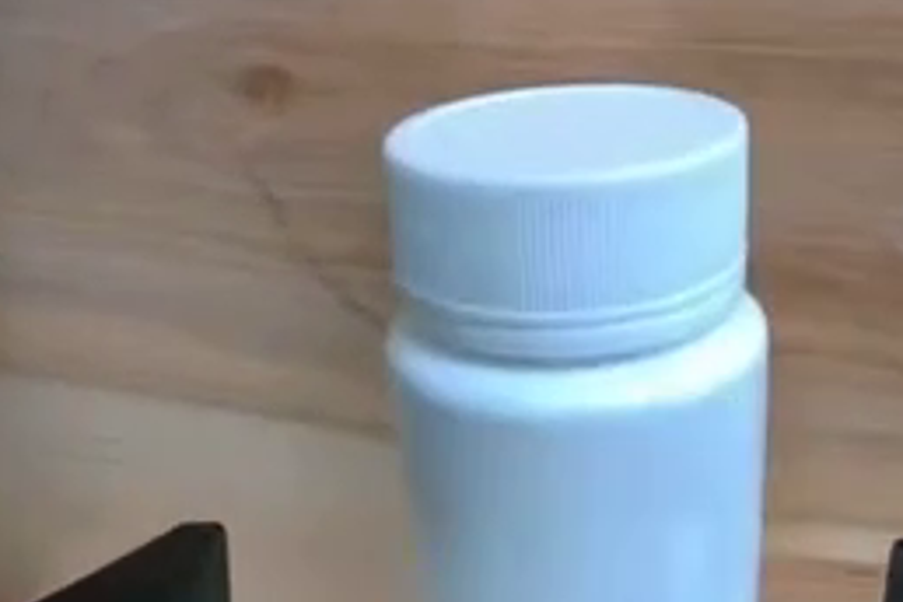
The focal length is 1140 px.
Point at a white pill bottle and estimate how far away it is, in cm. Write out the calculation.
Pixel: (579, 334)
Edge pixels: (405, 440), (765, 434)
Apparent size = √((765 − 405)² + (440 − 434)²) = 360 px
Physical size ≈ 3.7 cm
Depth = focal length × physical size ÷ apparent size = 1140 × 3.7 ÷ 360 = 11.7 cm
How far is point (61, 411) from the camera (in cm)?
16.2
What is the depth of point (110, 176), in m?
0.143
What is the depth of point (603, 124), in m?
0.113
